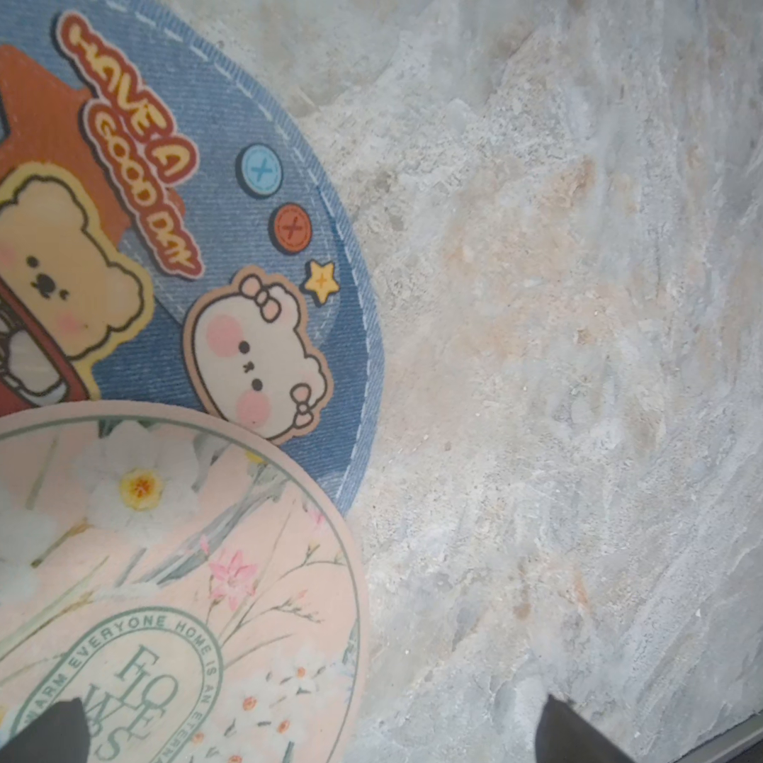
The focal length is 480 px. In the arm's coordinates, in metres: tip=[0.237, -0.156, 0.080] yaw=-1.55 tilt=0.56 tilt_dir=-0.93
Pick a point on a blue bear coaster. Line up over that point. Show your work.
Blue bear coaster: at (20, 219)
Spot straight below the gripper: (222, 571)
Gap right in the picture: about -0.048 m
Gap up in the picture: about 0.097 m
Picture right, in the arm's axes = (cos(yaw), sin(yaw)) = (cos(-1.55), sin(-1.55)) = (0.021, -1.000)
Picture up, in the arm's axes = (-sin(yaw), cos(yaw)) = (1.000, 0.021)
Move = gap right * picture right + gap up * picture up = -0.048 * (0.021, -1.000) + 0.097 * (1.000, 0.021) = (0.096, 0.050) m
New position = tip + move = (0.237, -0.156) + (0.096, 0.050) = (0.333, -0.106) m
Length of the move = sqrt(0.096^2 + 0.050^2) = 0.108 m
Lined up already (within 0.02 m)? 0.108 >= 0.02, so no
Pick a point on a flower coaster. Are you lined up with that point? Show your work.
Flower coaster: at (64, 627)
Spot straight below the gripper: (222, 571)
Gap right in the picture: about -0.046 m
Gap up in the picture: about -0.007 m
Picture right, in the arm's axes = (cos(yaw), sin(yaw)) = (cos(-1.55), sin(-1.55)) = (0.021, -1.000)
Picture up, in the arm's axes = (-sin(yaw), cos(yaw)) = (1.000, 0.021)
Move = gap right * picture right + gap up * picture up = -0.046 * (0.021, -1.000) + (-0.007) * (1.000, 0.021) = (-0.008, 0.046) m
New position = tip + move = (0.237, -0.156) + (-0.008, 0.046) = (0.229, -0.110) m
Length of the move = sqrt((-0.008)^2 + 0.046^2) = 0.047 m
Lined up (within 0.02 m)? 0.047 >= 0.02, so no
